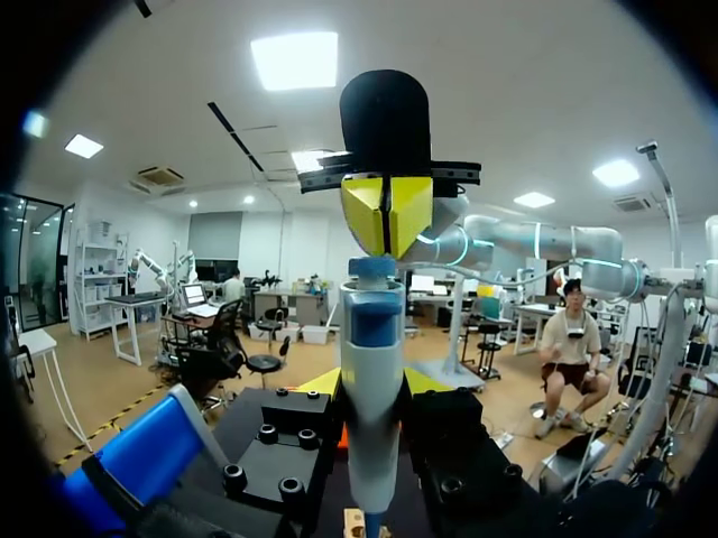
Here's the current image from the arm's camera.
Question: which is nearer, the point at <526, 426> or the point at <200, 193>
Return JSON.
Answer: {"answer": "point at <526, 426>"}

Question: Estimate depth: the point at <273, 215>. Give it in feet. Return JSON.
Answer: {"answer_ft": 16.7}

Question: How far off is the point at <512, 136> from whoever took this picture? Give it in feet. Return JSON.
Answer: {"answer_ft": 5.9}

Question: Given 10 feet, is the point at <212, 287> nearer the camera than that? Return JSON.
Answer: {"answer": false}

